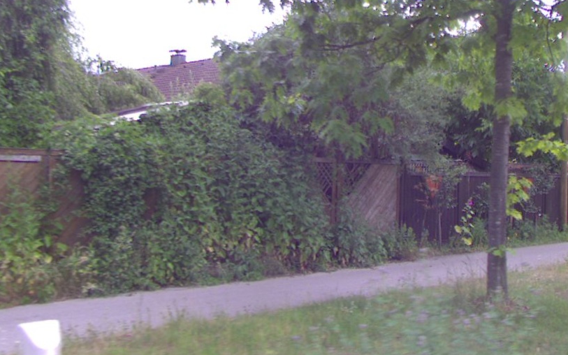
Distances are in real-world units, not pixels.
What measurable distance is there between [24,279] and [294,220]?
4714 millimetres

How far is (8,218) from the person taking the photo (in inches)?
368

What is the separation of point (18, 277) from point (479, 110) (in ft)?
50.6

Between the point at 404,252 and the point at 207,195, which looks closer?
the point at 207,195

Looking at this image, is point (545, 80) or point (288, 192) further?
point (545, 80)

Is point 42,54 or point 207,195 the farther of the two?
point 42,54

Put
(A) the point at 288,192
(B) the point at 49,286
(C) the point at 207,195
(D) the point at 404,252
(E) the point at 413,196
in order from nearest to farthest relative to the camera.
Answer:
(B) the point at 49,286 < (C) the point at 207,195 < (A) the point at 288,192 < (D) the point at 404,252 < (E) the point at 413,196

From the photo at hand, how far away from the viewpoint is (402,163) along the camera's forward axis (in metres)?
13.5

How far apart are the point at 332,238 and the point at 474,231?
4547 mm

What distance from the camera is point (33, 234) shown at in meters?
9.47

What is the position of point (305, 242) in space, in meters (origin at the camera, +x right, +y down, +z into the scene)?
(0.38, 1.10, 12.23)

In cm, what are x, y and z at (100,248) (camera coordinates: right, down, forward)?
(-258, 95, 978)

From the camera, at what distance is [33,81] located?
471 inches

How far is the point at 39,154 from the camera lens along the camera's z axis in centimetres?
980

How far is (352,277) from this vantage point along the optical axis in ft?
35.0

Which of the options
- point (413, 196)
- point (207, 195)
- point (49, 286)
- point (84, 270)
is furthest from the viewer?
point (413, 196)

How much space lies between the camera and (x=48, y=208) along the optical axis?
981 cm

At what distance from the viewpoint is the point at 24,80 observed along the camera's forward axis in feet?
39.0

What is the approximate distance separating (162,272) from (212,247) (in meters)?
1.40

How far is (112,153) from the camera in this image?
10.0 m

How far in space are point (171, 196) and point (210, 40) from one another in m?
2.91

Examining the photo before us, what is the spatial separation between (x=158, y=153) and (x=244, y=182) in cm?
166

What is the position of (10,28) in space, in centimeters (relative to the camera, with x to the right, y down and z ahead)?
(-462, -243, 1177)
